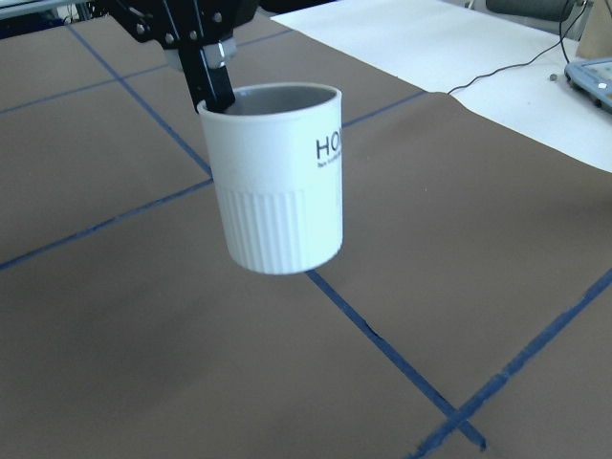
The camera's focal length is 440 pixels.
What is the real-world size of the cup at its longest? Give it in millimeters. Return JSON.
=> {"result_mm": 132}
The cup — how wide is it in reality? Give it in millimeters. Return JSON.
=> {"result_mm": 82}
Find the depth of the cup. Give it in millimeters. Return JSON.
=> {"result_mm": 256}
